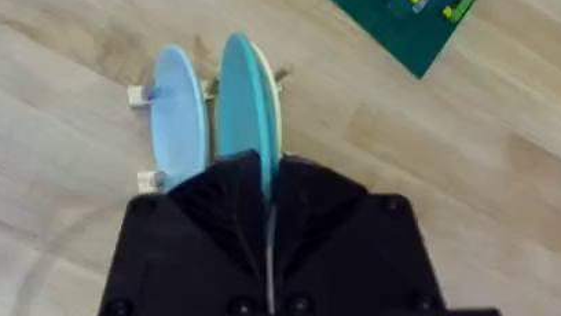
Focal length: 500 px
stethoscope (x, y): Not in the image
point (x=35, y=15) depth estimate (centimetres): 38
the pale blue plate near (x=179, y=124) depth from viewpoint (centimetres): 34
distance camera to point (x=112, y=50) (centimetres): 40
